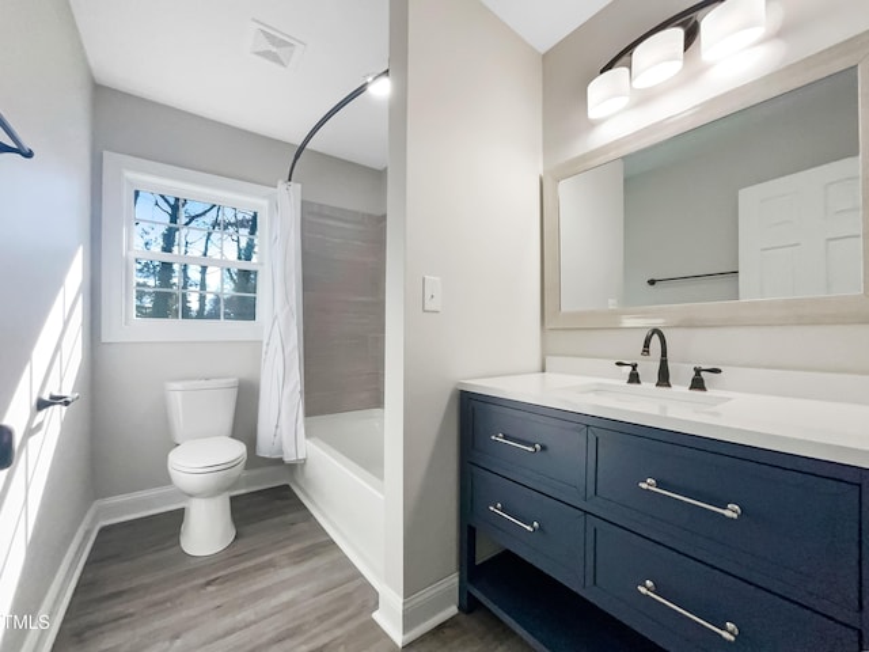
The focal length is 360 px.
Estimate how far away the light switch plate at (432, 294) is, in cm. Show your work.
Edges: (432, 276), (432, 312)
Real span ≈ 13.3 cm
Span in pixels = 312 - 276 = 36 px
Depth = focal length · real span / span in pixels = 360 · 13.3 / 36 = 133.0 cm
